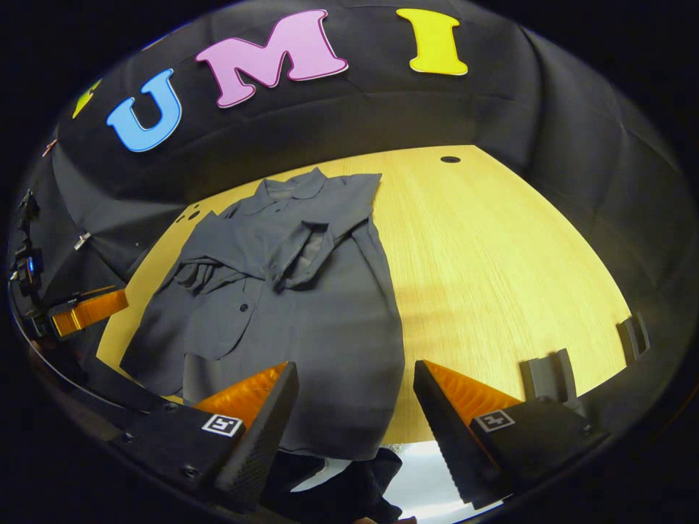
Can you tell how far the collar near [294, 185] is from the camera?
about 0.594 metres
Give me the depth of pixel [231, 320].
about 0.283 metres
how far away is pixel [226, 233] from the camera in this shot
about 0.381 metres
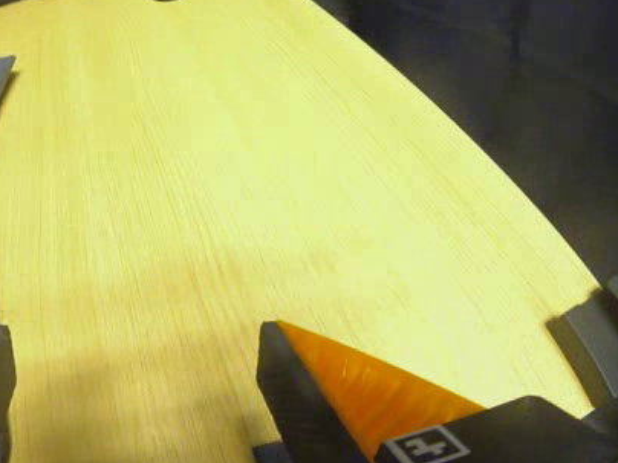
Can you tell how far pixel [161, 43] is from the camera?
about 0.437 metres
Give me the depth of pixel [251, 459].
about 0.214 metres
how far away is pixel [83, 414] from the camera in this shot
about 0.218 metres
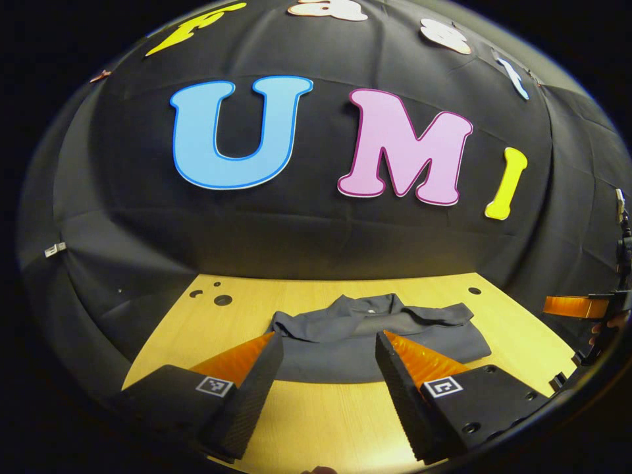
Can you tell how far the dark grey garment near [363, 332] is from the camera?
about 0.418 metres
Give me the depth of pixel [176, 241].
about 0.521 metres
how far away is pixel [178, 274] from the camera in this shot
about 0.590 metres
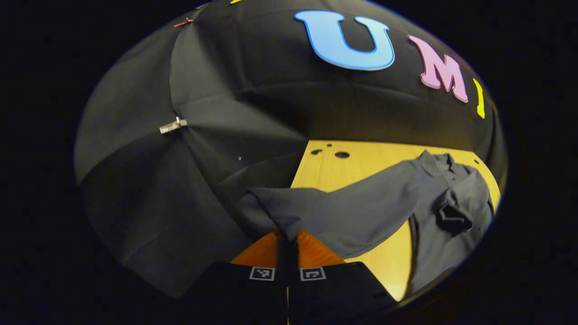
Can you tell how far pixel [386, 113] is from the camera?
about 0.406 metres
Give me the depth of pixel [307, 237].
about 0.118 metres
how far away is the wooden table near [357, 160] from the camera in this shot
about 0.427 metres
